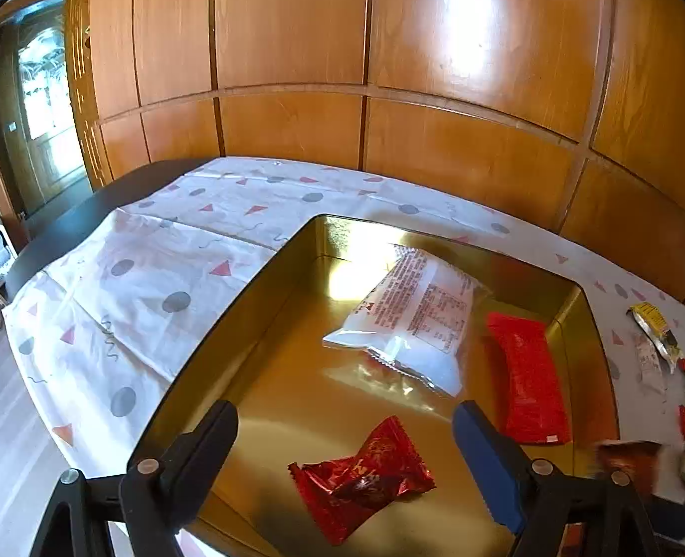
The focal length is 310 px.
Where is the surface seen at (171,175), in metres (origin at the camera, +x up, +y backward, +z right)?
(0.241, -0.579, -0.378)

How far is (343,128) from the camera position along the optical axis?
1.772 feet

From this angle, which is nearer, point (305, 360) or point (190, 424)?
point (190, 424)

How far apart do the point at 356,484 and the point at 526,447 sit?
0.130 meters

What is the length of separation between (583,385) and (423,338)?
0.493ft

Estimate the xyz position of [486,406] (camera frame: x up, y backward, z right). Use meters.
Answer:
(-0.092, -0.195, 0.108)

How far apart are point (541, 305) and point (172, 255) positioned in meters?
0.409

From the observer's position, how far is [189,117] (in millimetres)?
668

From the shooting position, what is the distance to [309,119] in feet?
1.825

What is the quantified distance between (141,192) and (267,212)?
342mm

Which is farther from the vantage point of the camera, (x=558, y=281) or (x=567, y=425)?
(x=558, y=281)

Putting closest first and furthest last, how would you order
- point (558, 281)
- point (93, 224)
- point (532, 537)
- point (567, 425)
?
point (532, 537) → point (567, 425) → point (558, 281) → point (93, 224)

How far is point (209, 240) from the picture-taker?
1.154 feet

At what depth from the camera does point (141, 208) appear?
1.454 ft

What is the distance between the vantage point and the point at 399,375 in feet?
0.714

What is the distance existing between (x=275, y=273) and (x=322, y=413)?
4.61 inches

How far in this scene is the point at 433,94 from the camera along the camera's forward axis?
43.1cm

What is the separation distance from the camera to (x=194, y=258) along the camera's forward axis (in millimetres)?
323

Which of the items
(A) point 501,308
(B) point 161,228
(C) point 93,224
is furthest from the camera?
(C) point 93,224

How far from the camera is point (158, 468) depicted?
2.34 inches

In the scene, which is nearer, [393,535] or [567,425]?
[393,535]

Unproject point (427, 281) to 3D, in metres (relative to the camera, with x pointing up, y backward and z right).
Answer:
(-0.001, -0.213, 0.061)

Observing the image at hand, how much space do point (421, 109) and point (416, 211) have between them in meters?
0.204
